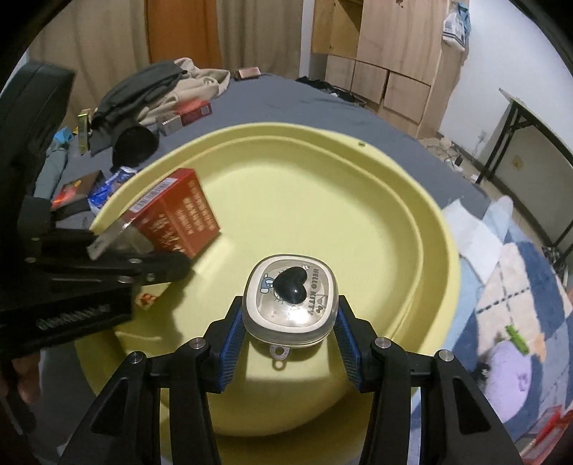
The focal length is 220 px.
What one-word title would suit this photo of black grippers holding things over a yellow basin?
Grasping
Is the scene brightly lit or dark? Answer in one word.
Bright
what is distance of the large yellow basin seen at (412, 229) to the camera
About 0.139 meters.
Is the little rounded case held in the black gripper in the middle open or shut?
The little case is shut.
